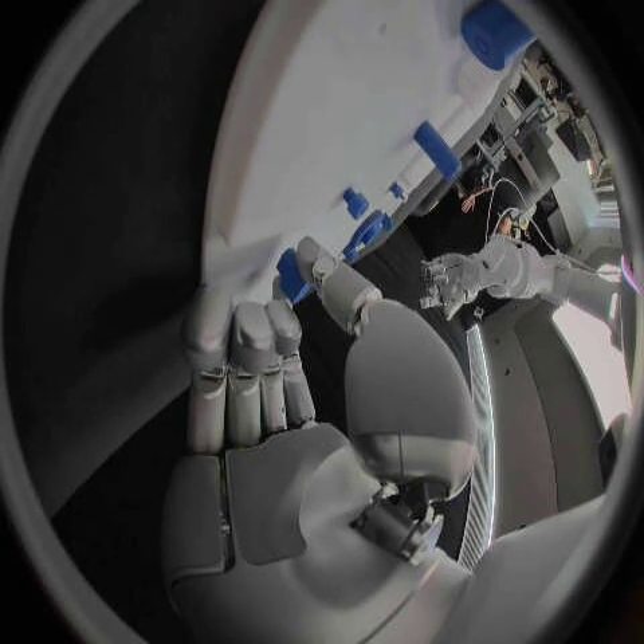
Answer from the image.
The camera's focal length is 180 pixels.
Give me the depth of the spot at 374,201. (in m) 0.189 meters
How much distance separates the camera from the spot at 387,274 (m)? 1.507 meters
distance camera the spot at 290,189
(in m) 0.071 meters
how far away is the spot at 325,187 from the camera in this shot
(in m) 0.090 meters
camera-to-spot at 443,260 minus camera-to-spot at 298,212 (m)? 0.250 meters
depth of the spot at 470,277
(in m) 0.296 meters
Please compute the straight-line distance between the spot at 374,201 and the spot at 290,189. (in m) 0.158 meters
